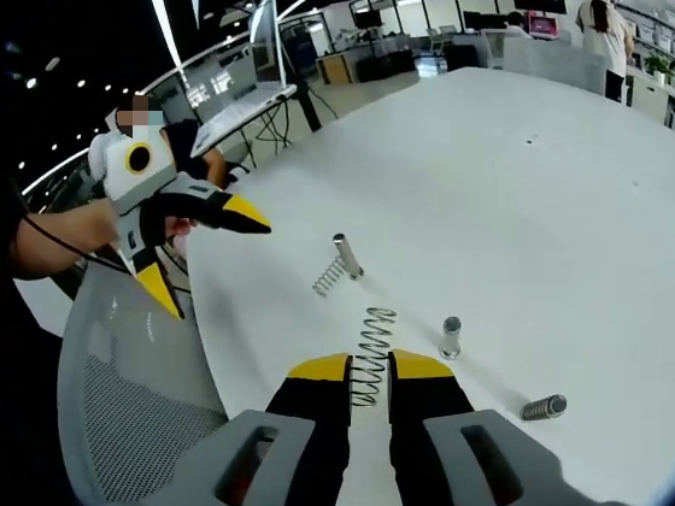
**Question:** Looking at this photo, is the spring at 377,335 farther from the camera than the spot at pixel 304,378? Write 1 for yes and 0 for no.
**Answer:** 1

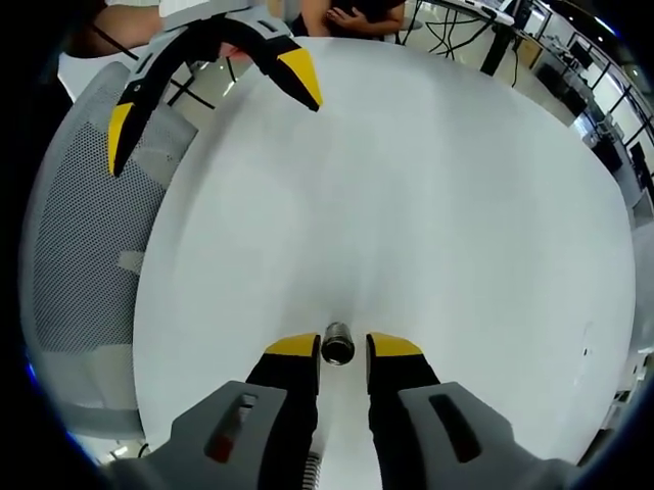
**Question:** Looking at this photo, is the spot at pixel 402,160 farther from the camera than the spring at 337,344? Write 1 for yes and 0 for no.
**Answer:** 1

